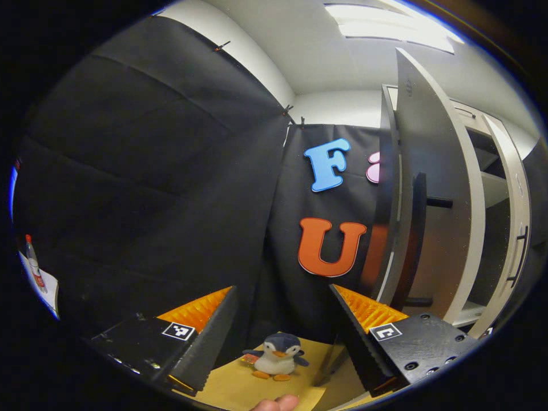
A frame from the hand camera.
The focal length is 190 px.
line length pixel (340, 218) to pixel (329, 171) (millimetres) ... 320
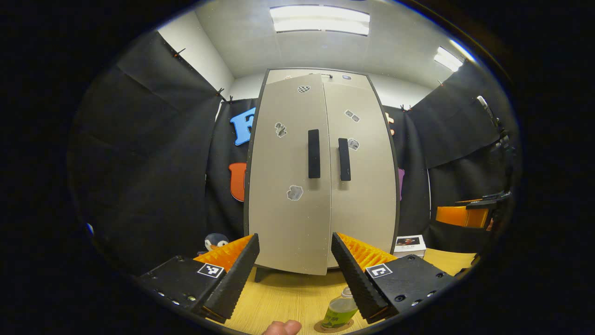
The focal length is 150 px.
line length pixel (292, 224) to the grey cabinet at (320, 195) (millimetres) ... 128
